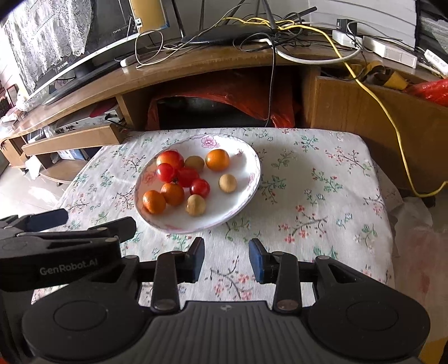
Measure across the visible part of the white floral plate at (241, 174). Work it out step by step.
True size ≈ 17.8 cm
Edges: (133, 200), (261, 166)
Size in pixels = sqrt((261 - 133)^2 + (200 - 166)^2) = 132 px
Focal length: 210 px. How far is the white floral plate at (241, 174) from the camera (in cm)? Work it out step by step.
Distance from the camera = focal length * true size / size in pixels = 210 * 17.8 / 132 = 28.3 cm
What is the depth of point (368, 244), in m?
0.194
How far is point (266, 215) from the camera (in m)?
0.256
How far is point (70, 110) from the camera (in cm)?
36.7
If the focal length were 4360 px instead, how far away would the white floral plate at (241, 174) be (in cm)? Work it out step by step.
Distance from the camera = focal length * true size / size in pixels = 4360 * 17.8 / 132 = 587.9 cm
